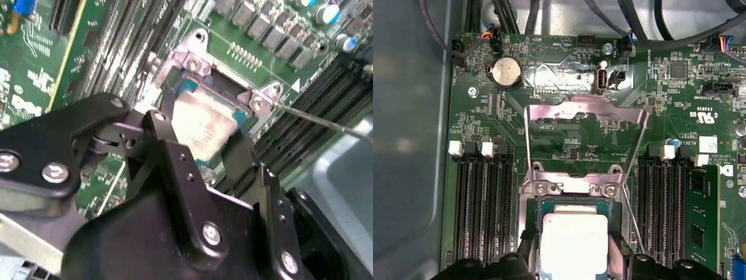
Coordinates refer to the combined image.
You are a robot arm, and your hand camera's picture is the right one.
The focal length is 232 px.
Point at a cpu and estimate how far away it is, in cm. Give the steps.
Pixel: (574, 239)
Endpoints: (539, 242), (608, 242)
Apparent size = 608 - 539 = 69 px
Physical size ≈ 4.4 cm
Distance = focal length * physical size / apparent size = 232 * 4.4 / 69 = 14.8 cm
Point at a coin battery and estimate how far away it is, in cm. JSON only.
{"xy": [505, 72], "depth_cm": 15.9}
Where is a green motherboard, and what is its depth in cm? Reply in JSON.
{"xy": [676, 99], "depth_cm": 16.5}
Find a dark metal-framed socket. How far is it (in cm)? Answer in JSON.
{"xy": [571, 186], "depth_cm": 15.6}
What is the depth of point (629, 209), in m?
0.16
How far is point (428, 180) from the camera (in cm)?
14.4
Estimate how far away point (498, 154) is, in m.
0.15
